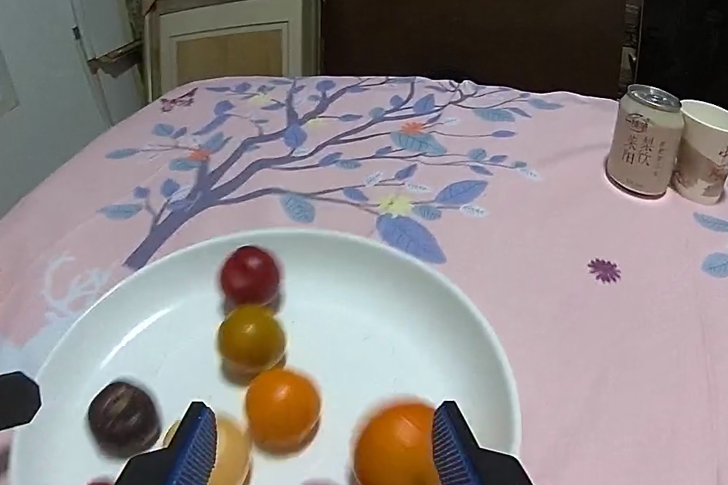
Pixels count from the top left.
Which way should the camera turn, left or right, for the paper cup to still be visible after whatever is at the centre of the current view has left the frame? Right
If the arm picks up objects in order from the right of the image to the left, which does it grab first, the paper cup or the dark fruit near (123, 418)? The paper cup
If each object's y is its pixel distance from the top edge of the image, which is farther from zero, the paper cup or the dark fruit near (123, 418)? The dark fruit
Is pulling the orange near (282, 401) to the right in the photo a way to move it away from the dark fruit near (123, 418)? Yes
